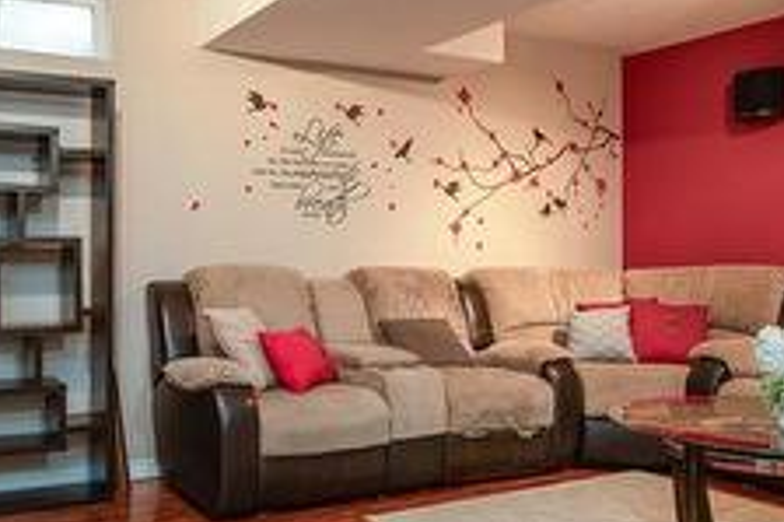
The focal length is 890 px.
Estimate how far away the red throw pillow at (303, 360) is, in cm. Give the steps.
Endpoints: (264, 359), (336, 359)
Real span ≈ 32.0 cm
Span in the image = 336 - 264 = 72 px
Distance = focal length · real span / span in the image = 890 · 32.0 / 72 = 395.6 cm
